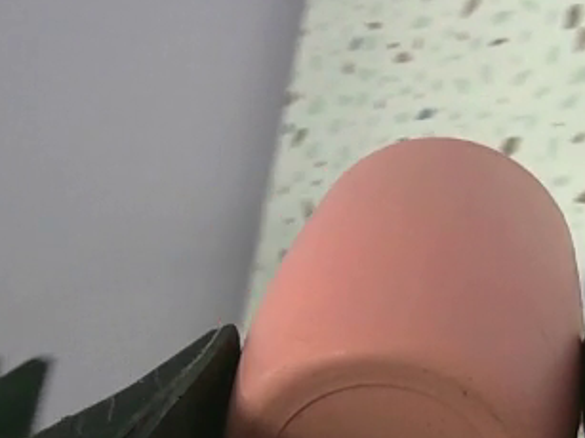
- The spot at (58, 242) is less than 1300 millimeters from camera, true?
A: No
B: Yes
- B
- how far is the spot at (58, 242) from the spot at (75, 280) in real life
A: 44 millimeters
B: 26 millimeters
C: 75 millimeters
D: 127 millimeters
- A
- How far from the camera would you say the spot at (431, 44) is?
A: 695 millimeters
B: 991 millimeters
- A
